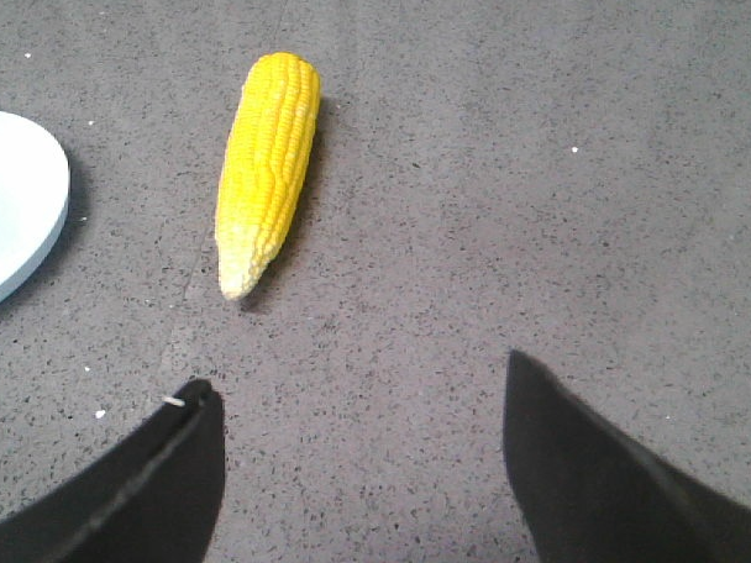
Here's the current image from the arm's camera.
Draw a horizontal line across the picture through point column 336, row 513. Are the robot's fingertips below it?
No.
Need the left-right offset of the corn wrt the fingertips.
0.055 metres left.
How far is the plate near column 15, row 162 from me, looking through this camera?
Roughly 0.398 metres.
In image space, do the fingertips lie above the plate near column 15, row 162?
No.
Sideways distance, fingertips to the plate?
0.226 metres left.
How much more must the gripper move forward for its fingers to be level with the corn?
Roughly 0.255 metres.
